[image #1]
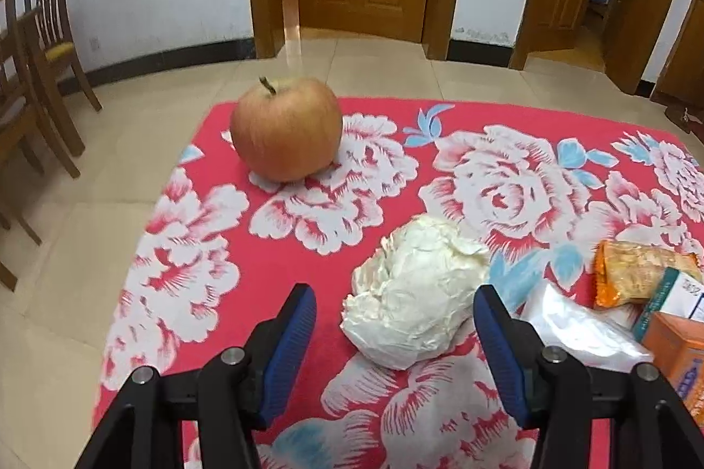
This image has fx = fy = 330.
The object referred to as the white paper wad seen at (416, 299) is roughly 6.7 cm long.
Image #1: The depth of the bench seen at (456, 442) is 11.5 cm.
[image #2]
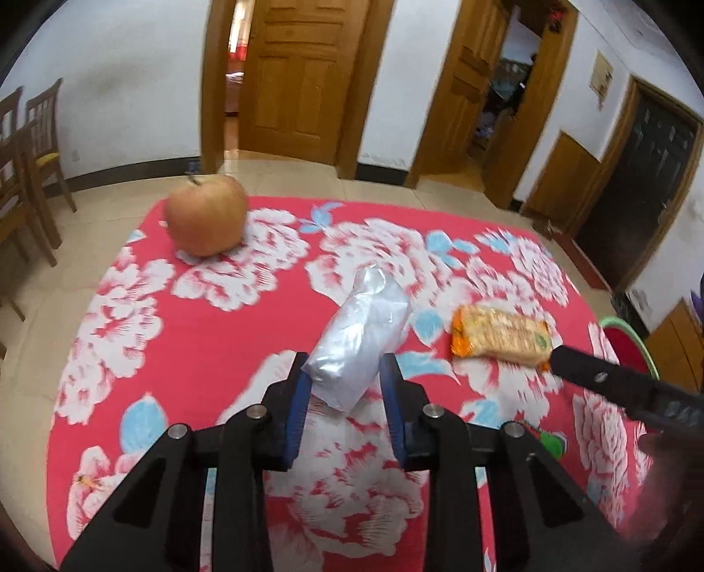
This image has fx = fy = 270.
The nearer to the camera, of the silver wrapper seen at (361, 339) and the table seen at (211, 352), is the silver wrapper.
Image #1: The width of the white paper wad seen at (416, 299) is 4.7 cm.
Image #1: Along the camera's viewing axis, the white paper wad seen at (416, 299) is 11.7 cm out.
